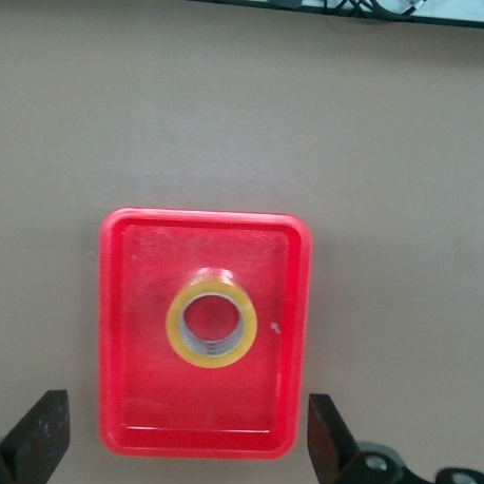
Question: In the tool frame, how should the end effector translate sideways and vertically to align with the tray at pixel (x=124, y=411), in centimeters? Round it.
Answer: Go 12 cm to the left and 20 cm down.

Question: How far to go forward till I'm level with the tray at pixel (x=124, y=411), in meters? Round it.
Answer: Approx. 0.38 m.

